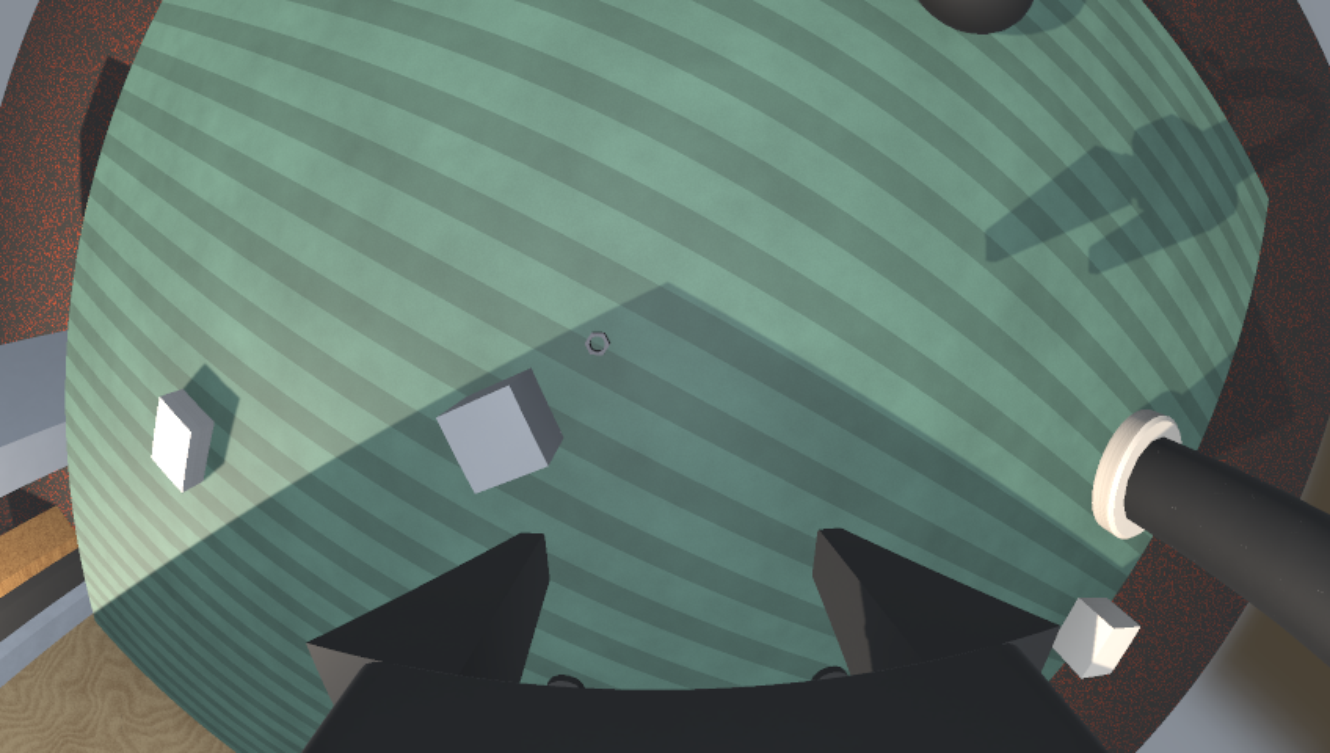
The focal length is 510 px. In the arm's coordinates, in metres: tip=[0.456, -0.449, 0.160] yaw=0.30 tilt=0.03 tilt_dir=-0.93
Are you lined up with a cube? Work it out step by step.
Cube: at (502, 432)
Where the gripper would land: (671, 426)
Error right in the image ≈ -0.069 m
Error up in the image ≈ 0.009 m
Image right, in the arm's axes = (cos(yaw), sin(yaw)) = (cos(0.30), sin(0.30)) = (0.955, 0.296)
Image up, in the arm's axes = (-sin(yaw), cos(yaw)) = (-0.296, 0.955)
Move = error right × image right + error up × image up = -0.069 × (0.955, 0.296) + 0.009 × (-0.296, 0.955) = (-0.069, -0.012) m
Target = tip + move = (0.456, -0.449) + (-0.069, -0.012) = (0.387, -0.461) m
Distance to move = √((-0.069)² + (-0.012)²) = 0.070 m
Lined up (within 0.02 m)? 0.070 ≥ 0.02, so no
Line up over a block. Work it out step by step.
Block: at (181, 440)
Where the gripper would land: (671, 426)
Error right in the image ≈ -0.301 m
Error up in the image ≈ -0.008 m
Image right, in the arm's axes = (cos(yaw), sin(yaw)) = (cos(0.30), sin(0.30)) = (0.955, 0.296)
Image up, in the arm's axes = (-sin(yaw), cos(yaw)) = (-0.296, 0.955)
Move = error right × image right + error up × image up = -0.301 × (0.955, 0.296) + (-0.008) × (-0.296, 0.955) = (-0.285, -0.097) m
Target = tip + move = (0.456, -0.449) + (-0.285, -0.097) = (0.171, -0.546) m
Distance to move = √((-0.285)² + (-0.097)²) = 0.301 m
Lined up before moving (within 0.02 m)? 0.301 ≥ 0.02, so no
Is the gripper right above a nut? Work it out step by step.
Nut: at (588, 342)
Where the gripper would land: (671, 426)
Error right in the image ≈ -0.036 m
Error up in the image ≈ 0.039 m
Image right, in the arm's axes = (cos(yaw), sin(yaw)) = (cos(0.30), sin(0.30)) = (0.955, 0.296)
Image up, in the arm's axes = (-sin(yaw), cos(yaw)) = (-0.296, 0.955)
Move = error right × image right + error up × image up = -0.036 × (0.955, 0.296) + 0.039 × (-0.296, 0.955) = (-0.046, 0.027) m
Target = tip + move = (0.456, -0.449) + (-0.046, 0.027) = (0.410, -0.422) m
Distance to move = √((-0.046)² + 0.027²) = 0.053 m
Lined up (within 0.02 m)? 0.053 ≥ 0.02, so no
